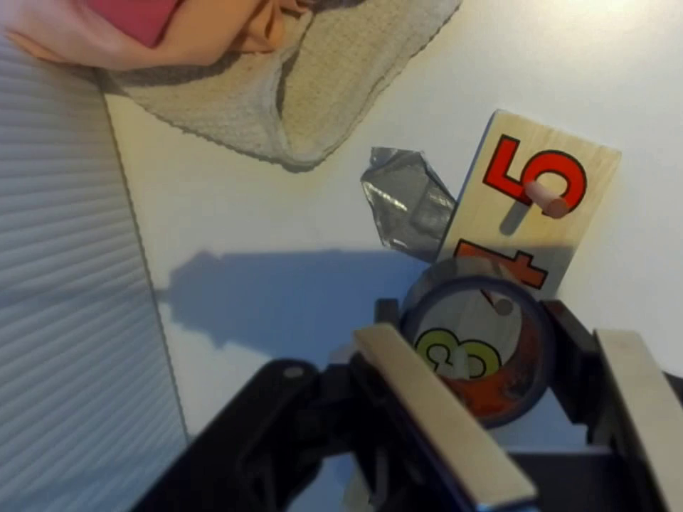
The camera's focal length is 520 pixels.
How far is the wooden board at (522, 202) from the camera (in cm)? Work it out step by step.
True size ~ 5.6 cm
Edge pixels: (466, 180), (586, 228)
Size in the image = sqrt((586 - 466)**2 + (228 - 180)**2) = 129 px
Depth = focal length * true size / size in the image = 520 * 5.6 / 129 = 22.6 cm
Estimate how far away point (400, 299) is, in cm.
25.1
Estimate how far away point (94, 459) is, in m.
0.218
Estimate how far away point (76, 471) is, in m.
0.208
